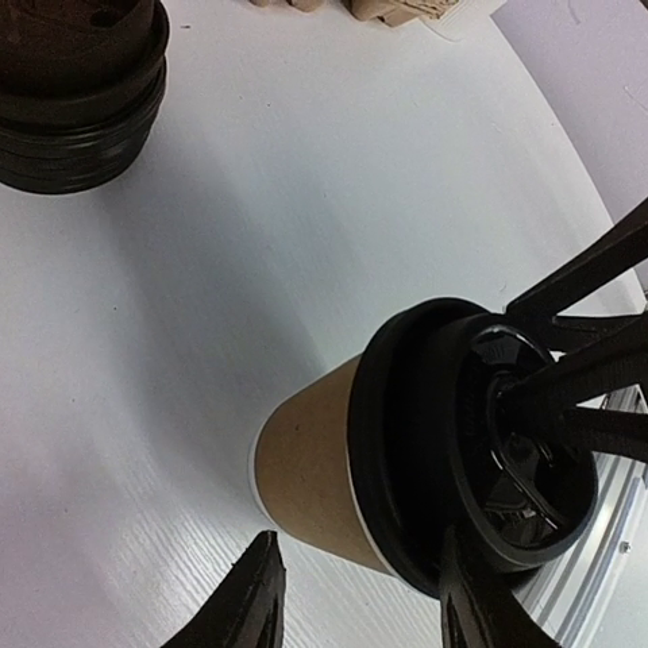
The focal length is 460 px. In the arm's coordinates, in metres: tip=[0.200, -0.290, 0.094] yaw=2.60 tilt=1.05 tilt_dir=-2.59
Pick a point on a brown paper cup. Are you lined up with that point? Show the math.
Brown paper cup: at (301, 485)
Spot straight below the gripper: (216, 532)
Error right in the picture ≈ 0.008 m
Error up in the picture ≈ 0.019 m
Picture right, in the arm's axes = (cos(yaw), sin(yaw)) = (cos(2.60), sin(2.60)) = (-0.857, 0.516)
Picture up, in the arm's axes = (-sin(yaw), cos(yaw)) = (-0.516, -0.857)
Move = error right × picture right + error up × picture up = 0.008 × (-0.857, 0.516) + 0.019 × (-0.516, -0.857) = (-0.017, -0.012) m
Goal = tip + move = (0.200, -0.290) + (-0.017, -0.012) = (0.183, -0.302) m
Length of the move = √((-0.017)² + (-0.012)²) = 0.021 m
Lined up (within 0.02 m)? 0.021 ≥ 0.02, so no
